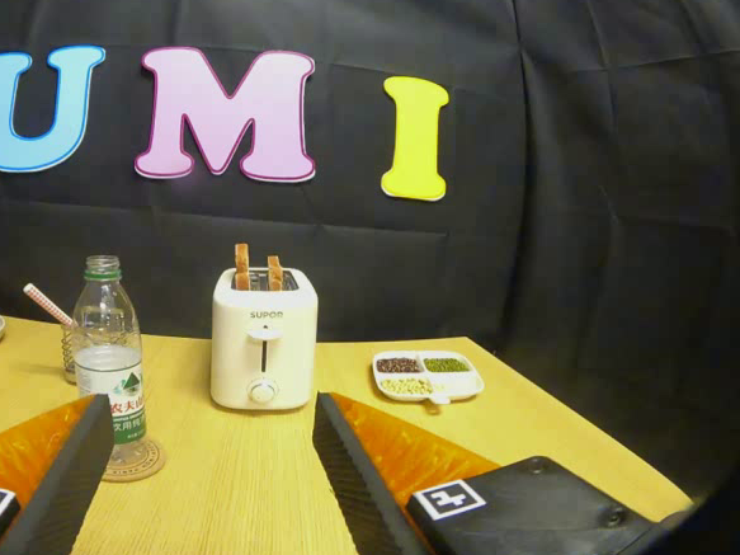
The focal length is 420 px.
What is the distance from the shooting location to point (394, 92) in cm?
77.9

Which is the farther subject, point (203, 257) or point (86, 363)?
point (203, 257)

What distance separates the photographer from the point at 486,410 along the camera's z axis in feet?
1.62

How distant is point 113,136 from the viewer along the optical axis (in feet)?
2.01

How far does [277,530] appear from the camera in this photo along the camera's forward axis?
26.1 centimetres

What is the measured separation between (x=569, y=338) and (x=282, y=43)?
957mm

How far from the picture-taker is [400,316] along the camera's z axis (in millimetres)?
869

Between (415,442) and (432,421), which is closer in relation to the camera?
(415,442)

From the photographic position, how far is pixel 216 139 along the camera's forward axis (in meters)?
0.68

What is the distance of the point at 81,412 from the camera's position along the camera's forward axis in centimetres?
10.8

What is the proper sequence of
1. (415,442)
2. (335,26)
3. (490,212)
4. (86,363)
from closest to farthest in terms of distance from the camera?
1. (415,442)
2. (86,363)
3. (335,26)
4. (490,212)

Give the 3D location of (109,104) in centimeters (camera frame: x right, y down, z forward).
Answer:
(-46.4, -37.2, 59.8)

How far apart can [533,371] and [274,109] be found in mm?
887

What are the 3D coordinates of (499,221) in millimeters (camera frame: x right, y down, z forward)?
(302, -132, 914)

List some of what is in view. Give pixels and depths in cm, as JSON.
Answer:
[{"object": "toaster", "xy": [264, 338], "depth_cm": 41.2}, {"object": "coaster", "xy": [149, 461], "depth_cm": 30.4}, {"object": "bare table", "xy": [226, 534], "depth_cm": 24.4}, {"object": "tray", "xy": [428, 374], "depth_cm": 55.3}, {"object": "bottle", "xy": [111, 356], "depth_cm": 25.5}]

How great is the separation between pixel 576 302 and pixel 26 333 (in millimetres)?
1113

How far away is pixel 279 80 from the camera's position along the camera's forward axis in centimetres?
69.4

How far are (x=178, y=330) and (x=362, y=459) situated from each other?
716 mm
